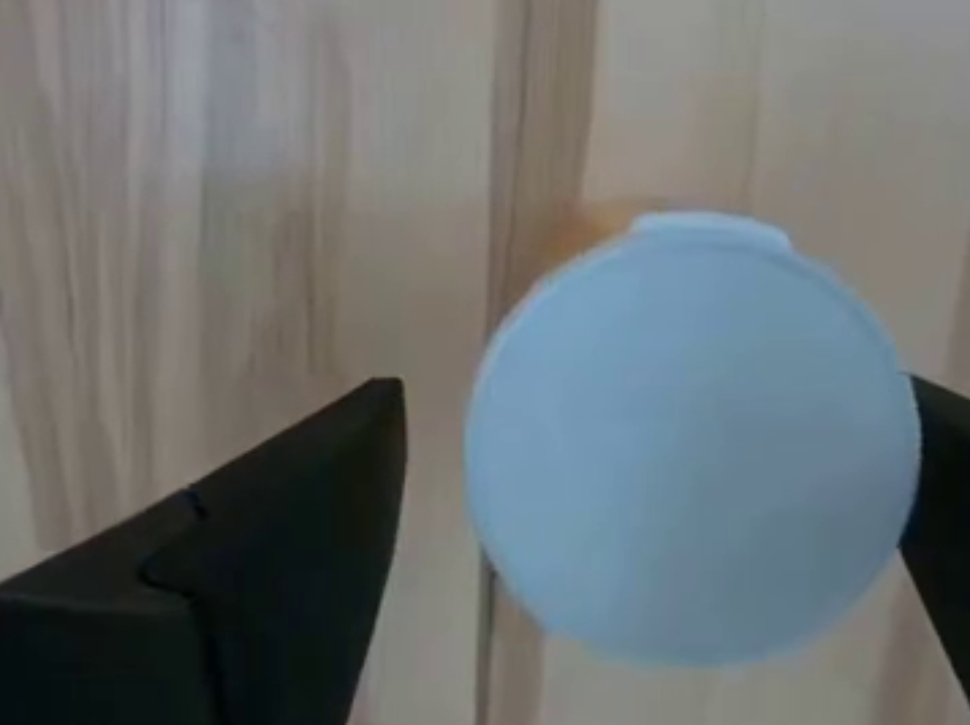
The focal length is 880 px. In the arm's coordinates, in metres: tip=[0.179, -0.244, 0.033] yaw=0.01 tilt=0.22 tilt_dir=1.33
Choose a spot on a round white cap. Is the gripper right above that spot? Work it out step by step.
Round white cap: at (691, 435)
Spot straight below the gripper: (639, 416)
Gap right in the picture ≈ 0.002 m
Gap up in the picture ≈ 0.006 m, after correcting for the viewing angle (in raw pixels, the point is below the landing spot)
Picture right, in the arm's axes = (cos(yaw), sin(yaw)) = (cos(0.01), sin(0.01)) = (1.000, 0.010)
Picture up, in the arm's axes = (-sin(yaw), cos(yaw)) = (-0.010, 1.000)
Move = gap right × picture right + gap up × picture up = 0.002 × (1.000, 0.010) + 0.006 × (-0.010, 1.000) = (0.002, 0.006) m
New position = tip + move = (0.179, -0.244) + (0.002, 0.006) = (0.181, -0.238) m
Distance to move = √(0.002² + 0.006²) = 0.006 m
Lined up (within 0.02 m)? 0.006 < 0.02, so yes
